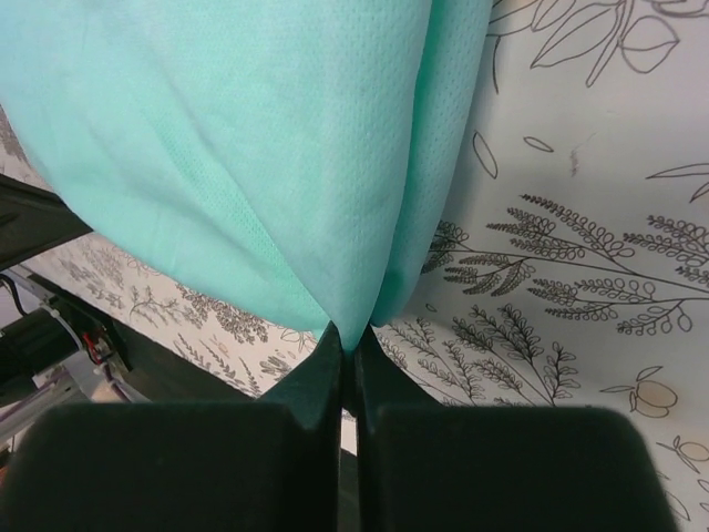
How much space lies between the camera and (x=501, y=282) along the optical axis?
0.424 ft

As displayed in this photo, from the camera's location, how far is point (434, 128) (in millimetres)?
104

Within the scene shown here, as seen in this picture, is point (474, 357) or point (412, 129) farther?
point (474, 357)

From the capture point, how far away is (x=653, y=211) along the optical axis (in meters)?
0.096

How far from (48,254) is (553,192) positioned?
475mm

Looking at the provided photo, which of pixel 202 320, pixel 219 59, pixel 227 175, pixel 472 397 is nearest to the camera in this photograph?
pixel 219 59

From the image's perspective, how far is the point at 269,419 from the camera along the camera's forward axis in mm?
35

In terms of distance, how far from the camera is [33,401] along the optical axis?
675 mm

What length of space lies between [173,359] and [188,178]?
0.244 meters

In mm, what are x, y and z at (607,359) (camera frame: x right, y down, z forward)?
(71, 25, 121)

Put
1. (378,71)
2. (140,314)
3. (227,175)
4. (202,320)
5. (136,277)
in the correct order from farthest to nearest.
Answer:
(140,314) > (136,277) > (202,320) > (227,175) > (378,71)

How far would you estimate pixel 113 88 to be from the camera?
0.164 m

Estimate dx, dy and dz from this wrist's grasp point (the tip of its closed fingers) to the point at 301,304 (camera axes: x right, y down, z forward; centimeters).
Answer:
(-1.7, -0.8, 0.3)

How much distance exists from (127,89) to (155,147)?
0.024 m

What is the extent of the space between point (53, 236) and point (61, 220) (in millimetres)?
11

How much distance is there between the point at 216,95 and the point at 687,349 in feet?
0.466

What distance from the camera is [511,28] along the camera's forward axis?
3.71 inches

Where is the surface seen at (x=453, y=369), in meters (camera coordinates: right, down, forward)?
(0.036, 0.036, 0.161)

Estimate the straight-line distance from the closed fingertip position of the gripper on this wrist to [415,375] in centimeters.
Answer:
4.4

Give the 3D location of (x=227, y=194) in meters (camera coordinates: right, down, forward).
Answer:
(-0.043, -0.026, 0.146)

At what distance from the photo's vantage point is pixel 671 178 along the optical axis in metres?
0.091

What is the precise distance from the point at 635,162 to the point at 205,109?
11.4 cm

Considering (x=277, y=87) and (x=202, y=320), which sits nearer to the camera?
(x=277, y=87)

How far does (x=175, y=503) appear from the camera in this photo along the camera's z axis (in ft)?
0.096

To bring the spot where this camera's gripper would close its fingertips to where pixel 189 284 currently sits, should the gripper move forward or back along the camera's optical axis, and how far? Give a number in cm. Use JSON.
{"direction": "forward", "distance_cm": 4.2}

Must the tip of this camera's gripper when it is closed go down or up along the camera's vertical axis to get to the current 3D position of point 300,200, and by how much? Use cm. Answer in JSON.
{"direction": "up", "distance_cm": 3.8}
